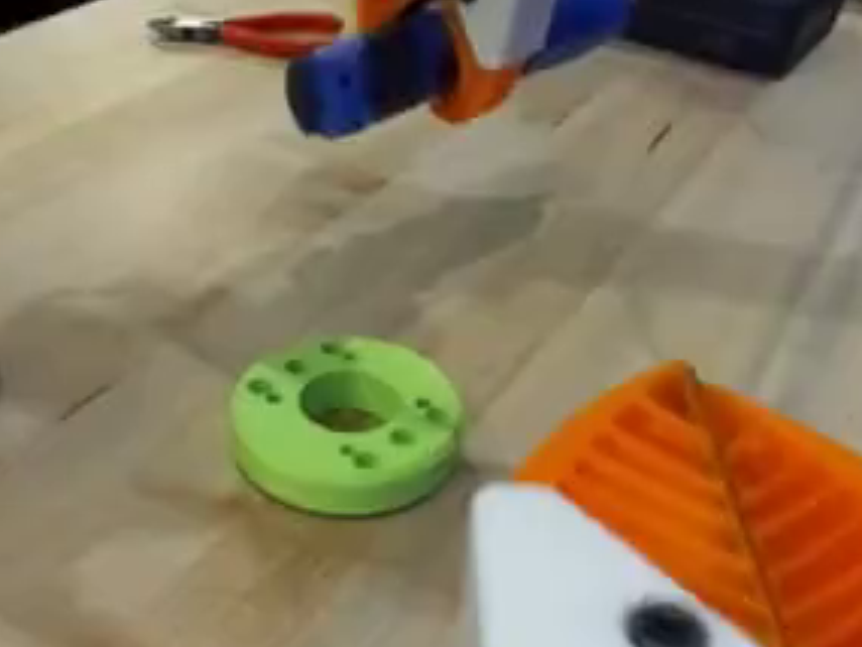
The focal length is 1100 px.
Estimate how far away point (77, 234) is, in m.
0.545
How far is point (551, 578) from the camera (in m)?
0.119
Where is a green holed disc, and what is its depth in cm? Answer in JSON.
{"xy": [346, 409], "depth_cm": 44.1}
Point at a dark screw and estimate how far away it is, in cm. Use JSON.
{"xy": [666, 636], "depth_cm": 11.4}
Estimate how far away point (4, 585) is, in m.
0.365
